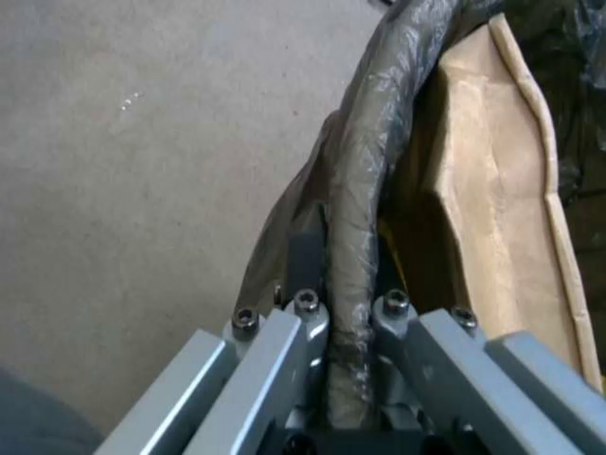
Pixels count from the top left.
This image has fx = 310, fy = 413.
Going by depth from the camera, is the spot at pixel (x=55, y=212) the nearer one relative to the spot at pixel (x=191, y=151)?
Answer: Yes.
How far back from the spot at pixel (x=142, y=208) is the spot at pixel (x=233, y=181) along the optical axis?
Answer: 84 mm.
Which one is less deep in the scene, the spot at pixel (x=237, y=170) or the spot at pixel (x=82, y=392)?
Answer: The spot at pixel (x=82, y=392).
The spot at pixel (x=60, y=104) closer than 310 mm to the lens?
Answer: No.
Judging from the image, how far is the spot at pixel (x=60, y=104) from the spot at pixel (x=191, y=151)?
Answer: 248 mm.
